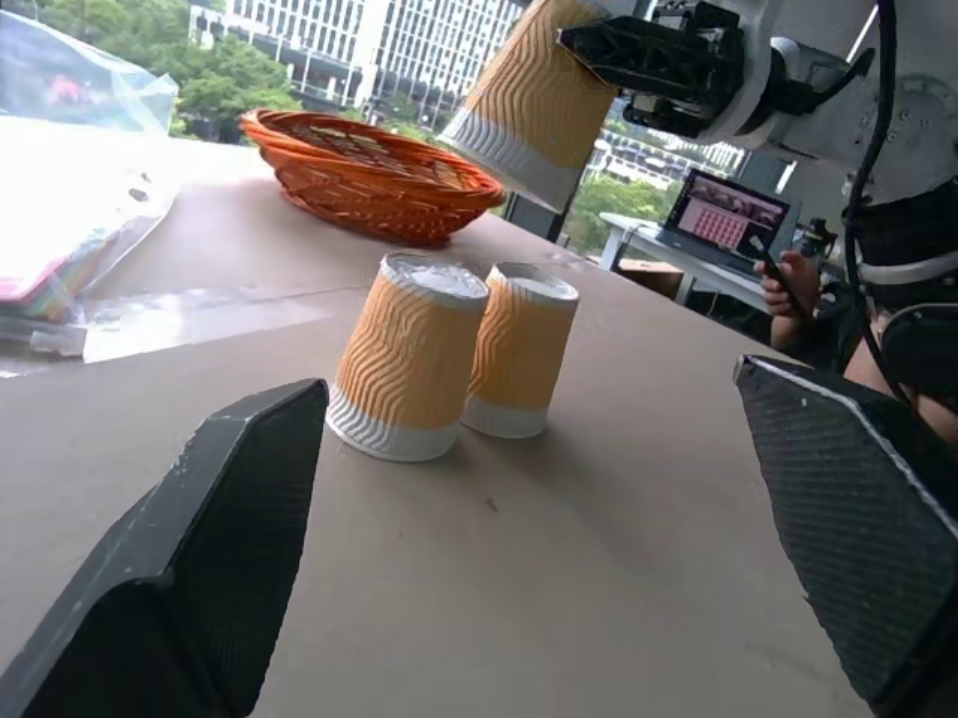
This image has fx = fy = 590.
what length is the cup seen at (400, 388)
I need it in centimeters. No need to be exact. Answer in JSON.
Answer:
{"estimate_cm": 10}
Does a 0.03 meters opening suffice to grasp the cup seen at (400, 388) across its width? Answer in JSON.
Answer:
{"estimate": false}
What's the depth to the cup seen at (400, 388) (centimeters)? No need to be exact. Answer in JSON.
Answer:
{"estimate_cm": 27}
